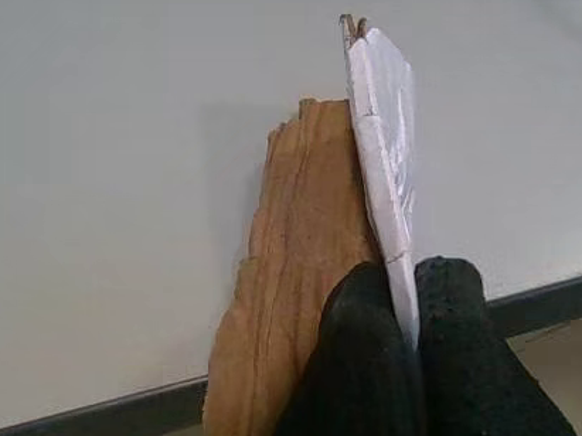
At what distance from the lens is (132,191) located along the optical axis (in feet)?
0.464

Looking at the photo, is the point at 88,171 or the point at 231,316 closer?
the point at 231,316

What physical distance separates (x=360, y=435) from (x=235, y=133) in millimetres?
106

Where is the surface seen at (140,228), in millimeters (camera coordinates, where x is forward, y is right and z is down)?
(134, -33, 3)

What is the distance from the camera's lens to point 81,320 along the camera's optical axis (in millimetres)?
119

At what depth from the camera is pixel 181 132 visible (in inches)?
6.07

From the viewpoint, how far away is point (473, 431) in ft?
0.188

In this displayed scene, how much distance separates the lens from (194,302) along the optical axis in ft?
0.393

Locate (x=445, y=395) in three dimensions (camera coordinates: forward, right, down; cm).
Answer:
(6.3, 1.7, 2.0)

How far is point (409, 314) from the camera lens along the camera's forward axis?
81 mm

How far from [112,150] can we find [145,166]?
11 millimetres

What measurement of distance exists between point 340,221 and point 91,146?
76 millimetres

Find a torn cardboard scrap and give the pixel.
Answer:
(315, 268)

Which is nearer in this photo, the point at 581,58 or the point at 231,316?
the point at 231,316

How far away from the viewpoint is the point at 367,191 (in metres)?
0.101

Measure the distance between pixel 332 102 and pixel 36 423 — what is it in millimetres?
85

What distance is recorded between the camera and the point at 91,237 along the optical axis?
0.133m
